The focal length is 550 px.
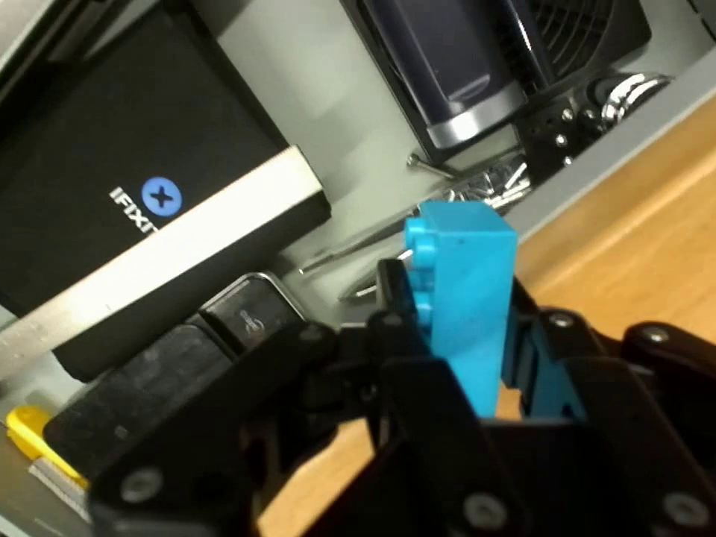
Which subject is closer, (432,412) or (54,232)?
(432,412)

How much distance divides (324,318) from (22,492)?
268 mm

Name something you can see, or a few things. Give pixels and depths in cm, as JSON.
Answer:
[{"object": "block", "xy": [473, 290], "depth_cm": 14.4}, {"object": "metal ruler", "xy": [130, 272], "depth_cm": 29.0}]

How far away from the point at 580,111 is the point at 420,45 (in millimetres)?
92

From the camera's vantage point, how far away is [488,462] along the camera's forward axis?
7.5 centimetres

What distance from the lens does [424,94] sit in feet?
0.804

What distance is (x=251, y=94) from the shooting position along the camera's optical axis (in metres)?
0.274

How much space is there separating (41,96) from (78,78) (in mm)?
21

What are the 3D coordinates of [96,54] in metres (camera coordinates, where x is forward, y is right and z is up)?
(0.255, -0.122, 0.100)

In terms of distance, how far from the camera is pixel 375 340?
120 millimetres

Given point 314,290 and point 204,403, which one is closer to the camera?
point 204,403

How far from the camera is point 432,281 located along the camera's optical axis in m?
0.146

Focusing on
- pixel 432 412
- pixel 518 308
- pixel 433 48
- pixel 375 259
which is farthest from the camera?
pixel 375 259

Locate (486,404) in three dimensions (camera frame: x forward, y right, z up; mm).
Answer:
(151, 35, -38)

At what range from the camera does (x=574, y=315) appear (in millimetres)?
130

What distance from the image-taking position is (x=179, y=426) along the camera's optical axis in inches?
3.56

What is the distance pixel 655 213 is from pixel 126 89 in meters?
0.228

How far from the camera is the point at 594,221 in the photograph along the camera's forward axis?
6.67 inches
